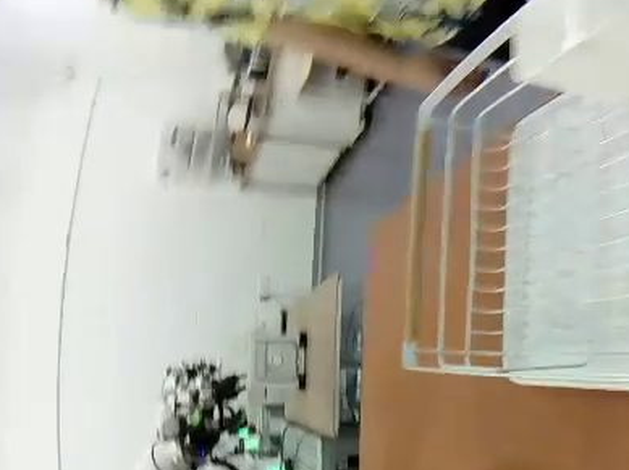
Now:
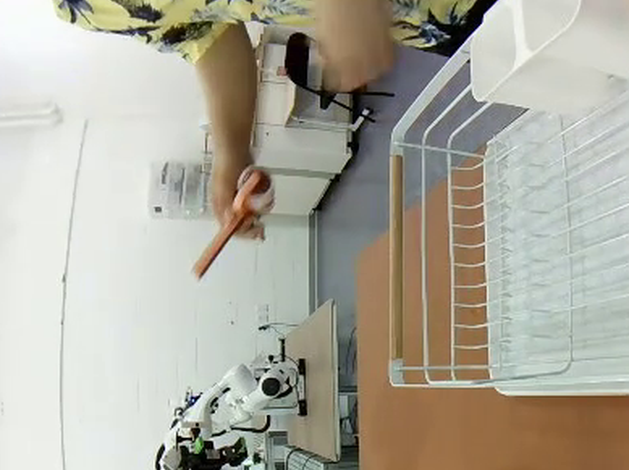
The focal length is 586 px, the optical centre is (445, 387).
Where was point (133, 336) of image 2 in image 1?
[134, 300]
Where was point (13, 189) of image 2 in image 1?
[22, 146]
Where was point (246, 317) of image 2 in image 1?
[249, 286]
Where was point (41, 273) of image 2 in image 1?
[45, 232]
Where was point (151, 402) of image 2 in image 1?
[148, 367]
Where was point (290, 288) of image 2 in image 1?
[294, 259]
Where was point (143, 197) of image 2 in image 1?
[152, 160]
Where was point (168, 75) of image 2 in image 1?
[185, 39]
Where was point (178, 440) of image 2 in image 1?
[177, 406]
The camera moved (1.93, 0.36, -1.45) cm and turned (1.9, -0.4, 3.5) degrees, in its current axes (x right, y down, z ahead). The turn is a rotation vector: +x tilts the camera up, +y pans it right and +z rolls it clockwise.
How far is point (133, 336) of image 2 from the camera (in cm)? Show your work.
Same point in image 1: (134, 300)
Lens distortion: too large to triangulate
Depth by eye ≈ 364.4 cm
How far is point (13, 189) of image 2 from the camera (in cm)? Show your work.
Same point in image 1: (22, 146)
Lens distortion: too large to triangulate
Depth by eye ≈ 321.8 cm
